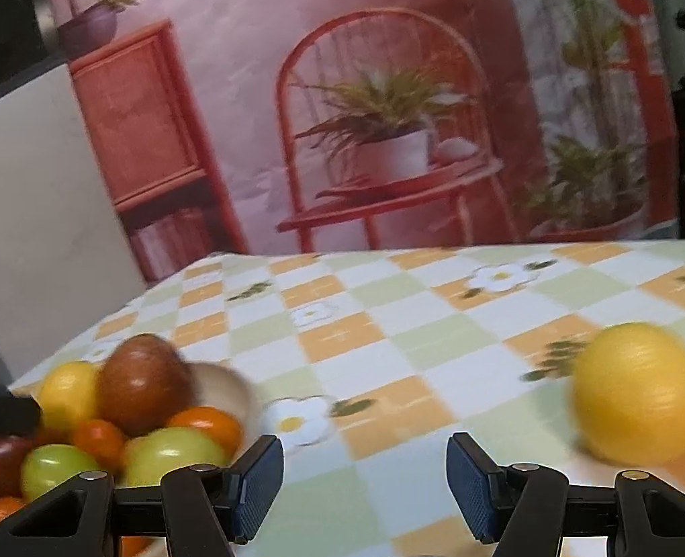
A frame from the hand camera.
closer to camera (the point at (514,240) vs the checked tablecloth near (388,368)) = checked tablecloth near (388,368)
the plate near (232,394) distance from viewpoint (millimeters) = 280
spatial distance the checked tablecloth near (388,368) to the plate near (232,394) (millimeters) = 95
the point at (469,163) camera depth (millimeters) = 952
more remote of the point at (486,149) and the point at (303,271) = point at (486,149)
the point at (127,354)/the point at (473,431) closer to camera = point at (473,431)
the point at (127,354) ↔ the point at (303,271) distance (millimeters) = 264
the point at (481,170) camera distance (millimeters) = 961
